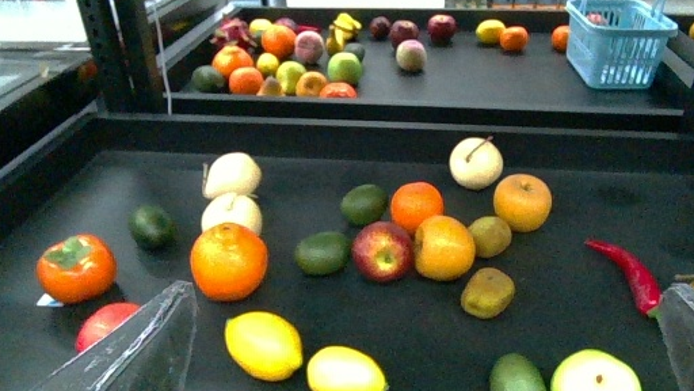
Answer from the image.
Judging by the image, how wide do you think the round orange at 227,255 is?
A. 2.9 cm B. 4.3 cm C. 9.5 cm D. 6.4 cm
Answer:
C
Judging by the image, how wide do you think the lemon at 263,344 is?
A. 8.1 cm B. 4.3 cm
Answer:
A
